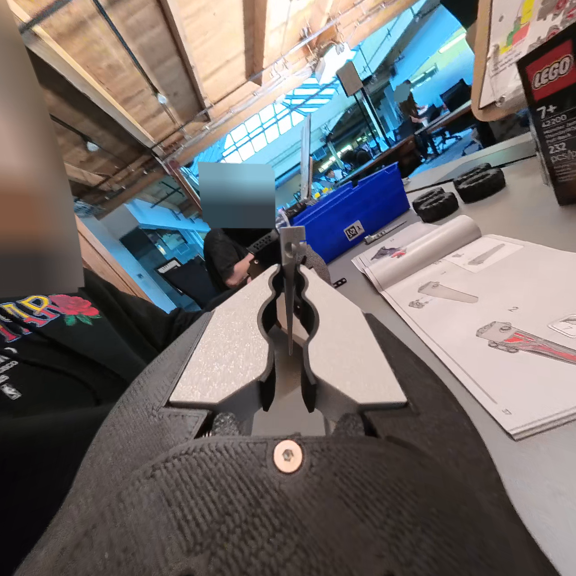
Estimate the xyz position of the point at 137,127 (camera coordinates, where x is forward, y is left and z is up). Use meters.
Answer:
(3.701, 2.304, 2.465)

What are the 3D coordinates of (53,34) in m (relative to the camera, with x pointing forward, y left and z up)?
(2.311, 2.242, 2.420)

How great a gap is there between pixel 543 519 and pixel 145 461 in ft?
0.46

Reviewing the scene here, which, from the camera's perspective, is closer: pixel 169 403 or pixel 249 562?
pixel 249 562

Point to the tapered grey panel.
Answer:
(290,271)

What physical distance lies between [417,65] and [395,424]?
23.345 feet

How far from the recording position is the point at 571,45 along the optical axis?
17.6 cm

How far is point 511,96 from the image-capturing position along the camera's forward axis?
316 millimetres

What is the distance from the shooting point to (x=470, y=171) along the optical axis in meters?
0.43

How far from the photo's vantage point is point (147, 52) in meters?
3.05

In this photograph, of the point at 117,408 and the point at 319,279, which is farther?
the point at 319,279

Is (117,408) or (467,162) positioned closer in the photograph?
(117,408)

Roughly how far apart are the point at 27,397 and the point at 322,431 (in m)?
0.26

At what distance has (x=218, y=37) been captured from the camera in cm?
351.0

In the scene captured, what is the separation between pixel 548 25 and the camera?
281mm

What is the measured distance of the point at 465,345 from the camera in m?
0.17

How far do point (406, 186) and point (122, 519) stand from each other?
3.010 ft

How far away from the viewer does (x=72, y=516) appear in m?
0.04
